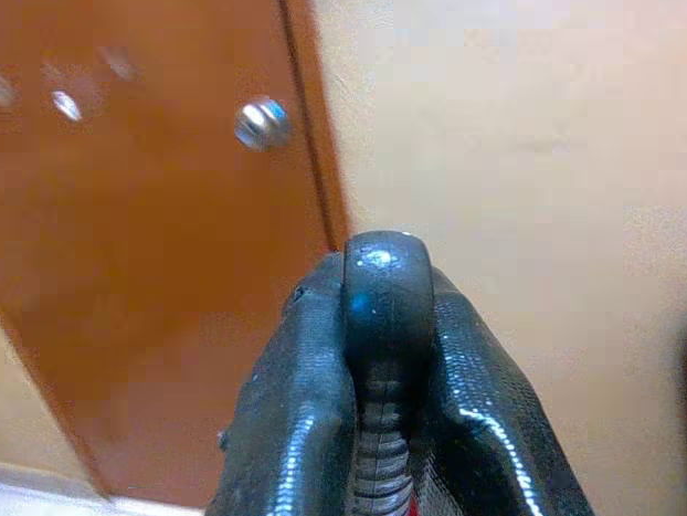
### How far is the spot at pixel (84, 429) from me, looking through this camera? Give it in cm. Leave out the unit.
102.7

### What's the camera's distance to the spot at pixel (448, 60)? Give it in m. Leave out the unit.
0.503

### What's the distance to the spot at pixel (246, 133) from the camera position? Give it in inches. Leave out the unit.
23.4

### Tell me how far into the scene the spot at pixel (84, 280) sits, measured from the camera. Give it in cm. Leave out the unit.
84.6

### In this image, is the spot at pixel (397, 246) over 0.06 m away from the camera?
Yes

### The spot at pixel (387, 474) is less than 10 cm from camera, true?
Yes

